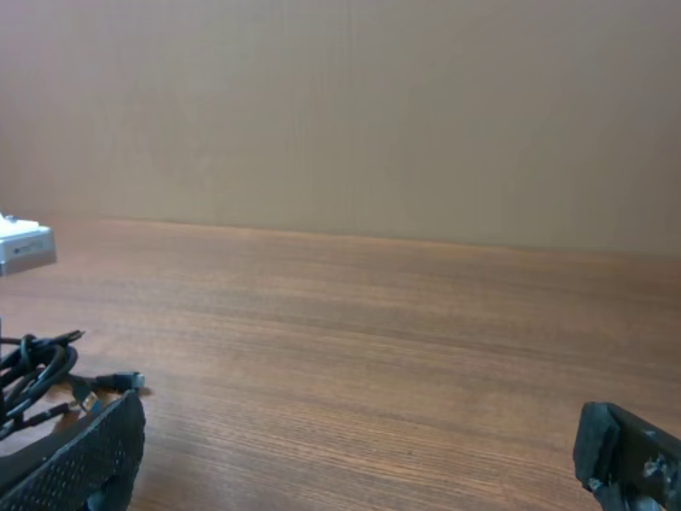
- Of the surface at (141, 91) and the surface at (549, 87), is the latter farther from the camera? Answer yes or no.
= No.
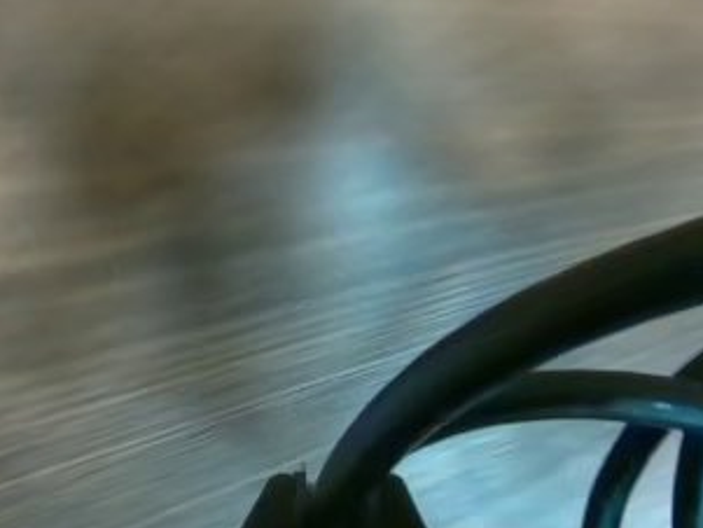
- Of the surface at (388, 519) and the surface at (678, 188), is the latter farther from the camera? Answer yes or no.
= Yes.
